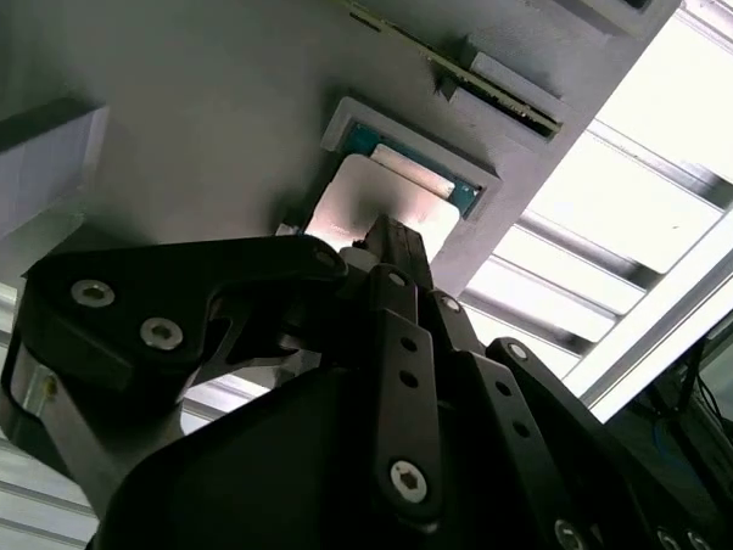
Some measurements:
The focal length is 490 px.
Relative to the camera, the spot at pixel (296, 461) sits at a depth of 7 cm.
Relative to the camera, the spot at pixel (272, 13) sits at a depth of 14 cm.
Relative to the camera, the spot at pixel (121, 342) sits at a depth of 7 cm.
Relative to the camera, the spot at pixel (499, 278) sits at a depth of 20 cm.
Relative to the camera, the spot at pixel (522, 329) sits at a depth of 21 cm.
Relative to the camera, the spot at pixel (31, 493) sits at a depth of 28 cm.
